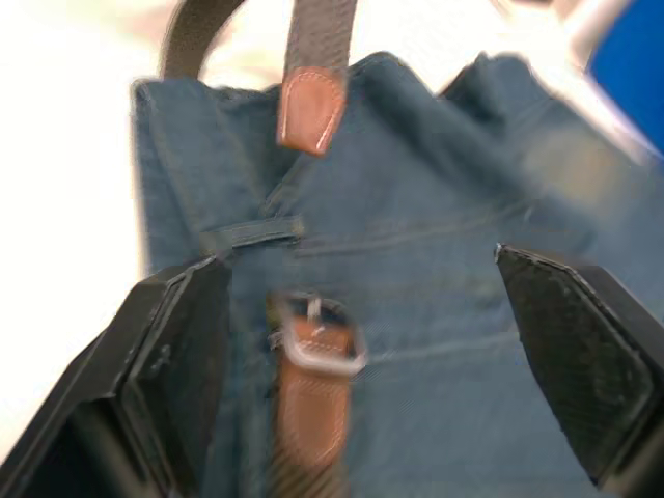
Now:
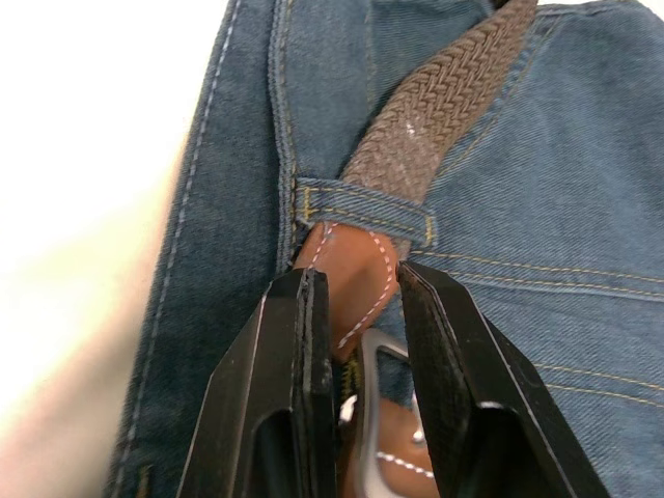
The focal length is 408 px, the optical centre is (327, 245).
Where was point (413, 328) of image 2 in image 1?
on the gripper
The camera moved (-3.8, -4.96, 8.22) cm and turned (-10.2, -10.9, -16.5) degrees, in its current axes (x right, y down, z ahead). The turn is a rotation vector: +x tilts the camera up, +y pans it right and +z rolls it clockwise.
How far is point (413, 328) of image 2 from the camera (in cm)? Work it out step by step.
Same point in image 1: it moves with the camera, so can't triangulate
Depth by eye ≈ 8.7 cm
